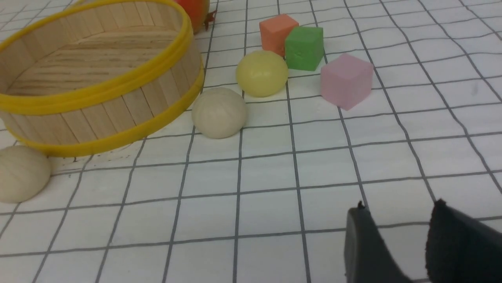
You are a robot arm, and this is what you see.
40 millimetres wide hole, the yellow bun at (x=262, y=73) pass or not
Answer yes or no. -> No
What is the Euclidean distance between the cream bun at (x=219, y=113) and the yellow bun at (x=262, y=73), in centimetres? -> Roughly 6.8 centimetres
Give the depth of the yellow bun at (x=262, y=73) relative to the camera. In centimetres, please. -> Roughly 35.9 centimetres
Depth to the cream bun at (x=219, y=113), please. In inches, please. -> Roughly 12.7 inches
